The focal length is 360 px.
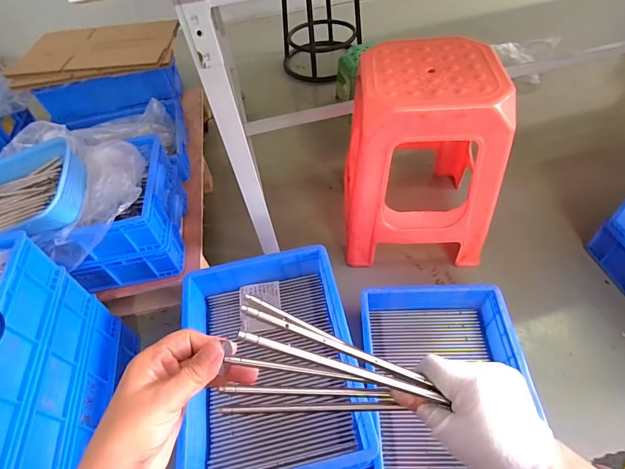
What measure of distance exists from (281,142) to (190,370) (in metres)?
1.268

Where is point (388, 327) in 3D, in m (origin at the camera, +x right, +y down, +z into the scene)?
(0.174, 0.214, 0.823)

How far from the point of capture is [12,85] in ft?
3.503

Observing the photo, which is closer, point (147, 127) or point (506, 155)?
point (506, 155)

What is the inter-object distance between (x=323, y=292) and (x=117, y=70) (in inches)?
35.83

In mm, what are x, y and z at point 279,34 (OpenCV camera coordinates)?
(-143, -874, 1571)

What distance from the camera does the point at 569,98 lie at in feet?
4.576

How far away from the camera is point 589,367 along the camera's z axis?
2.490 ft

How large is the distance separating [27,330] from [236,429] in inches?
14.62

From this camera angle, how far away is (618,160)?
3.505 ft

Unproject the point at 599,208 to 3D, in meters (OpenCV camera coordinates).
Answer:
(0.887, -0.081, 1.096)

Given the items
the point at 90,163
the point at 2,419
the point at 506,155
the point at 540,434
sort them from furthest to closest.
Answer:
1. the point at 90,163
2. the point at 506,155
3. the point at 2,419
4. the point at 540,434

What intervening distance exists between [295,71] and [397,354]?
1355 mm

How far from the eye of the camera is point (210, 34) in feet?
1.635

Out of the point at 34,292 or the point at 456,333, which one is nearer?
the point at 34,292

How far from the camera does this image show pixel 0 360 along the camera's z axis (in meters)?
0.493

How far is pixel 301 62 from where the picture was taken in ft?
5.356

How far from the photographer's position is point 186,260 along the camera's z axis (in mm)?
894

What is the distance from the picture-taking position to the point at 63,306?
645 mm

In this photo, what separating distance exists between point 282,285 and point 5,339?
46.8 centimetres

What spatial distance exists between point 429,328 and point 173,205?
26.90 inches

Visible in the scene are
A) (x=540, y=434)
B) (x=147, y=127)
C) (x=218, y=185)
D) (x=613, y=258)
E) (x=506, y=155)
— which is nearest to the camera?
(x=540, y=434)

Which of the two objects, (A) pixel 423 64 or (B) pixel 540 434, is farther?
(A) pixel 423 64
